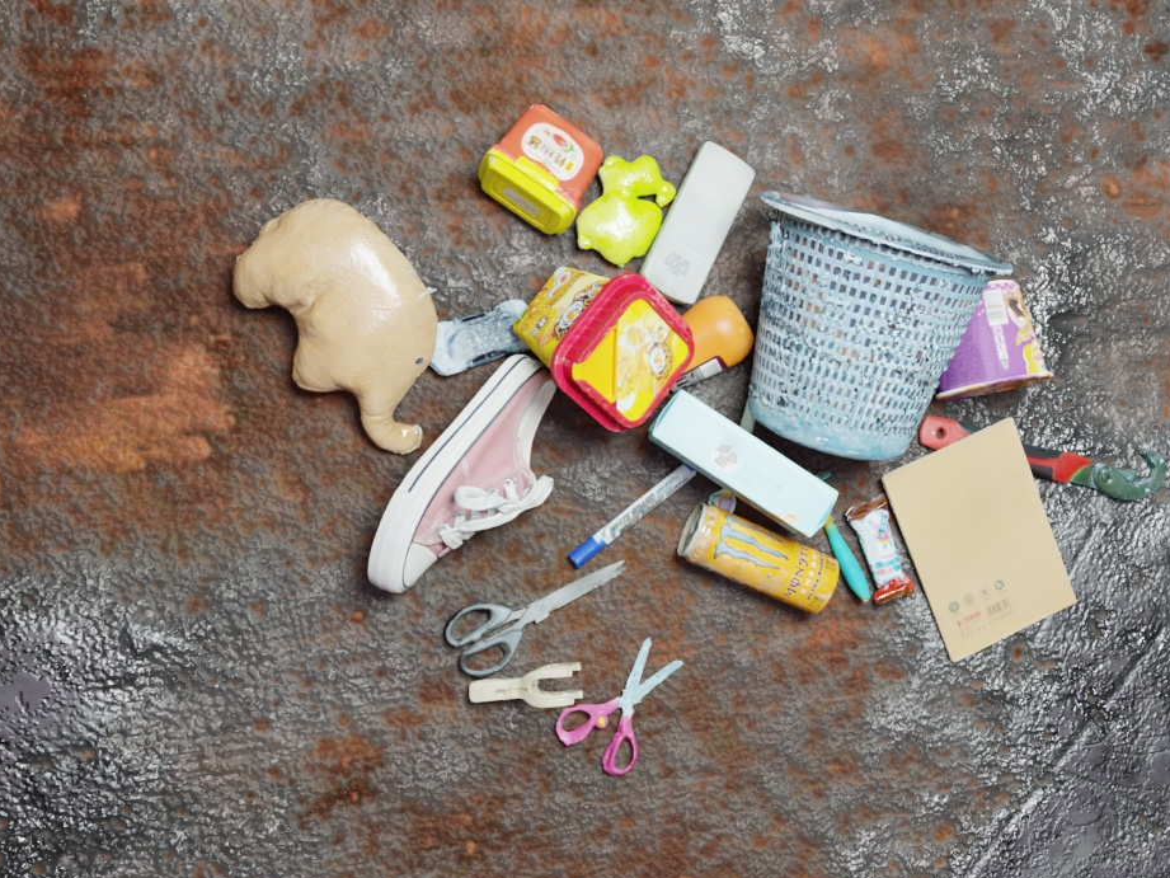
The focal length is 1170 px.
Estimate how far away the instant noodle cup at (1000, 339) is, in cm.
111.7
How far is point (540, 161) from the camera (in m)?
0.989
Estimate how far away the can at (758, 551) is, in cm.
109.4
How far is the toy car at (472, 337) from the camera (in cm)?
104.2
